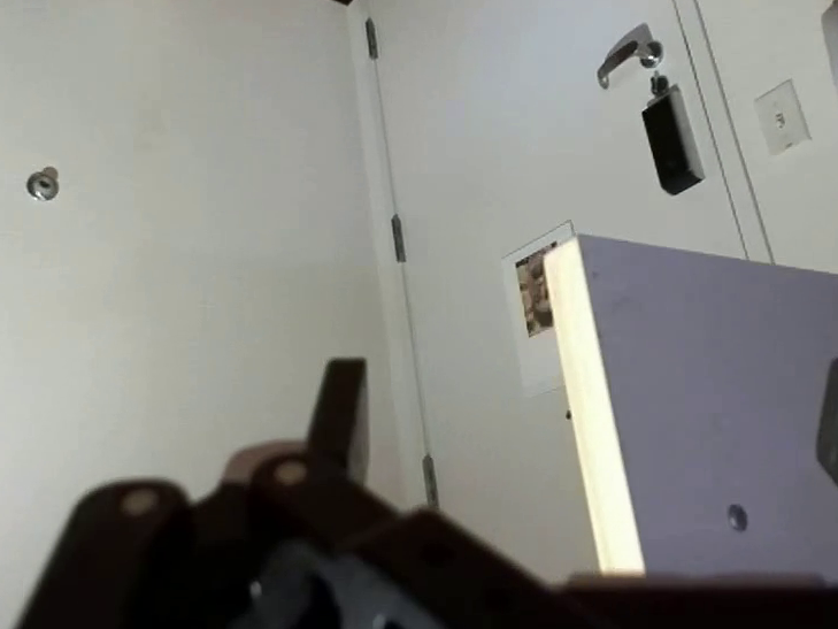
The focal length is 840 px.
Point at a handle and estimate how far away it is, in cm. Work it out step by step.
Position in the image: (639, 47)
Edge pixels: (598, 82), (655, 39)
Size in pixels = sqrt((655 - 598)^2 + (82 - 39)^2) = 71 px
Real size: about 14.1 cm
Depth = focal length * real size / size in pixels = 840 * 14.1 / 71 = 166.8 cm
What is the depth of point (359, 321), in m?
2.28
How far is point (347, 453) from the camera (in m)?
0.13
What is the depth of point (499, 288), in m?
1.97
